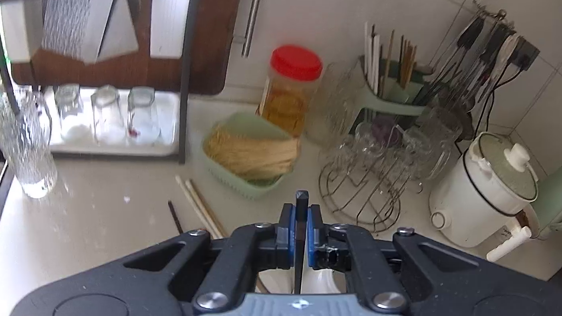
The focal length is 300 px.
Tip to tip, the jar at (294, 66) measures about 15cm.
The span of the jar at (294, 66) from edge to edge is 8cm.
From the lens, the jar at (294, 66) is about 49cm away.
